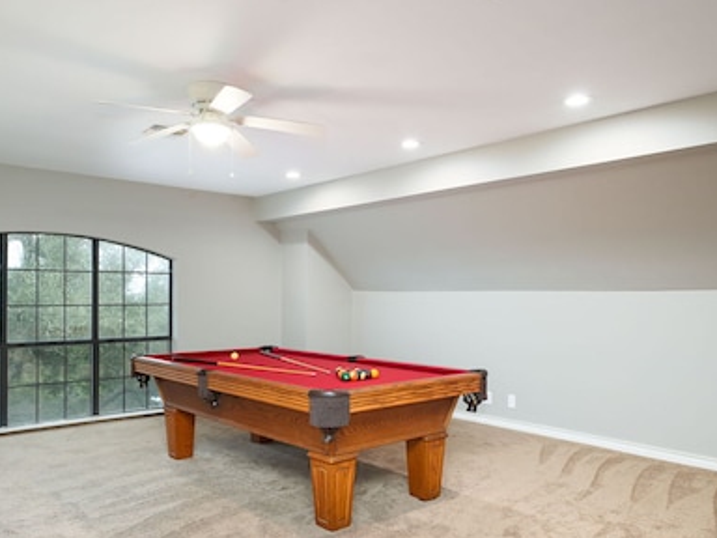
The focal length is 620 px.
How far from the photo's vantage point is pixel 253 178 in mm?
5981

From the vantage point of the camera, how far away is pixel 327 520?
126 inches

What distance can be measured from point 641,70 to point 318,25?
1.73 meters

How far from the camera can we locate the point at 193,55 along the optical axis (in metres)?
3.02

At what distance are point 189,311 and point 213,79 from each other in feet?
12.1

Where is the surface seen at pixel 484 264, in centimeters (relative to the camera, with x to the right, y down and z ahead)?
(119, -4, 588)

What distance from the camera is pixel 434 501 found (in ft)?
12.1

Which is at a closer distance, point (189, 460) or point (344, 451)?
point (344, 451)

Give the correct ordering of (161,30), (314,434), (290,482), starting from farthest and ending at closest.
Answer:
(290,482), (314,434), (161,30)

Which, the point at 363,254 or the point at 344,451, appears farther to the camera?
the point at 363,254

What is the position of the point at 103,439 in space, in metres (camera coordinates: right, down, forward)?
(-2.18, 1.46, 5.15)

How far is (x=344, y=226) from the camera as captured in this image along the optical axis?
6620mm

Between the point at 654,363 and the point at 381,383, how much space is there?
264 centimetres

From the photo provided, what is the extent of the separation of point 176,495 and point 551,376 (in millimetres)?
3404

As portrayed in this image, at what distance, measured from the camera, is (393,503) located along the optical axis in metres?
3.62

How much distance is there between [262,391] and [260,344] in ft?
12.7

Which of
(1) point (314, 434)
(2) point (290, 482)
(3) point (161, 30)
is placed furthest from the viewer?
(2) point (290, 482)

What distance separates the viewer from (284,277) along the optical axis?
736 centimetres

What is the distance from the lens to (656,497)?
150 inches

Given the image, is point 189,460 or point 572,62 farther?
point 189,460

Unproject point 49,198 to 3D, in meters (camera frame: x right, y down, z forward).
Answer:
(-2.87, -0.65, 5.65)

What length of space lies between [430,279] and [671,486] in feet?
10.1

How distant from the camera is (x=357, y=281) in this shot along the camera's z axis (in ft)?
24.0
